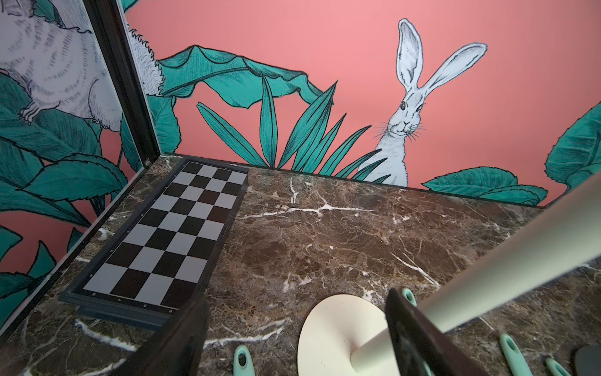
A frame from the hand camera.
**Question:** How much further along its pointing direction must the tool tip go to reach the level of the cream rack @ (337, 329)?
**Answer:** roughly 92mm

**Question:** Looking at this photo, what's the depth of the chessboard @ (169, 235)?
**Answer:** roughly 278mm

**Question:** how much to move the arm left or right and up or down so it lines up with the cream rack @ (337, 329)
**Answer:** right: 53mm, down: 179mm

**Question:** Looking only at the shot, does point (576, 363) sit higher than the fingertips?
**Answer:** no

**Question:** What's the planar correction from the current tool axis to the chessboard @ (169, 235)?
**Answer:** left: 166mm, down: 96mm

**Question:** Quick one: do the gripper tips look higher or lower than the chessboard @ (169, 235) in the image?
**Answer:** lower

